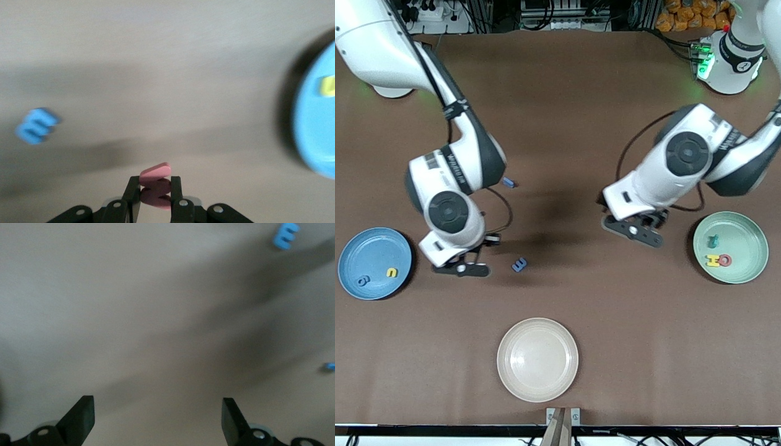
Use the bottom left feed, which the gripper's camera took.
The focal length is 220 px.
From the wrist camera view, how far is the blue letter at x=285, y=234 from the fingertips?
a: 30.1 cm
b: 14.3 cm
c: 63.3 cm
a
